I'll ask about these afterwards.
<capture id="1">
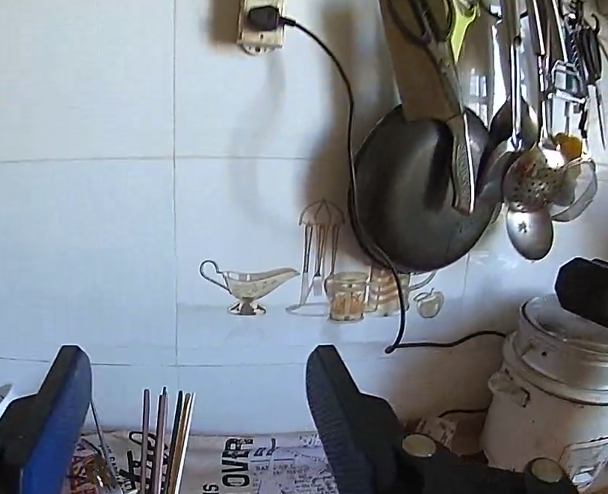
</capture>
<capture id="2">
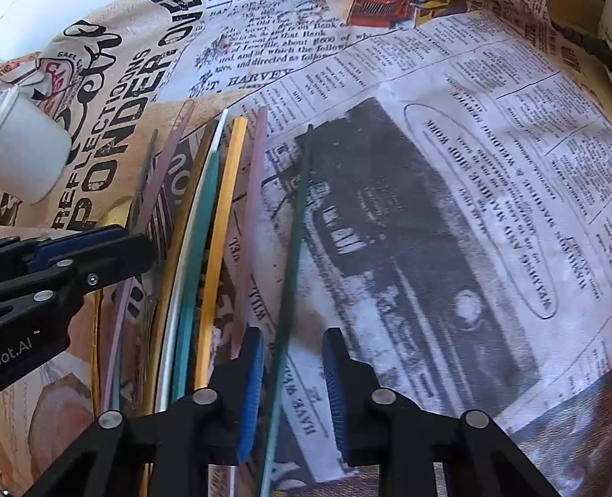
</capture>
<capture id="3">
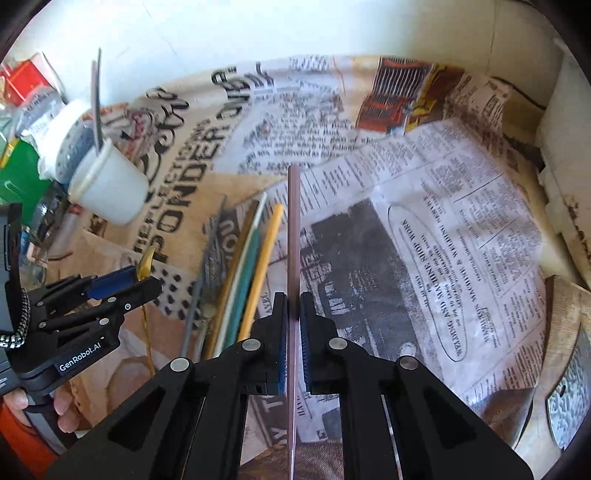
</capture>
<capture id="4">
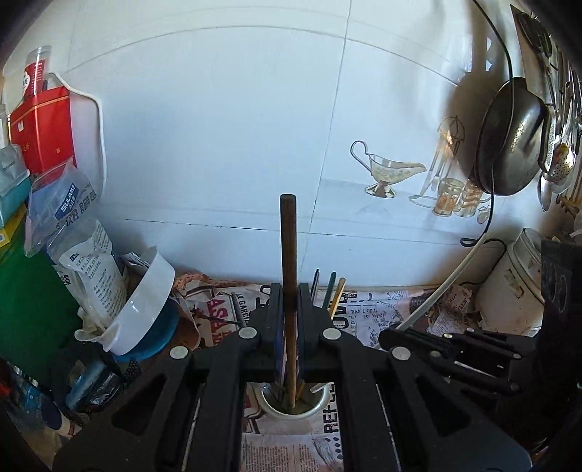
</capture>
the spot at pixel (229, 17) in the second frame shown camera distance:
23 centimetres.
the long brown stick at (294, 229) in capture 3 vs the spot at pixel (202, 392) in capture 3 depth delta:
6 centimetres.
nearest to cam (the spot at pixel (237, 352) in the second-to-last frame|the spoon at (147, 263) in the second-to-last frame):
The spot at pixel (237, 352) in the second-to-last frame.
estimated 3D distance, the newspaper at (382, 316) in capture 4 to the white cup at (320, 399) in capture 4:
27 centimetres.
